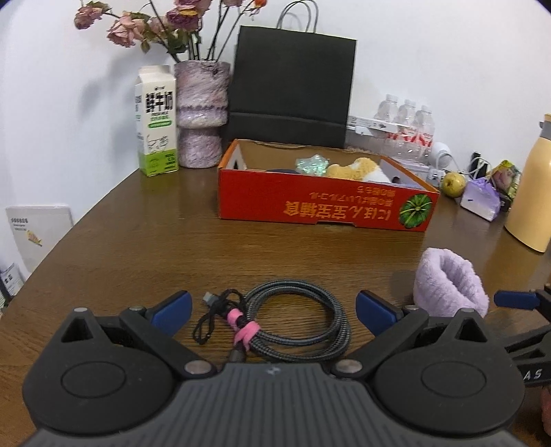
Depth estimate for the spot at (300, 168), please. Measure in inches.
18.0

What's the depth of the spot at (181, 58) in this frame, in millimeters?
486

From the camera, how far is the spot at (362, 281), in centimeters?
25.6

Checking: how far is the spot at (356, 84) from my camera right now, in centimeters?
57.8

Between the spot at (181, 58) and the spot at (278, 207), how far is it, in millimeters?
466

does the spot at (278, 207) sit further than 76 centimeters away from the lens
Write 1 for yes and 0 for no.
0

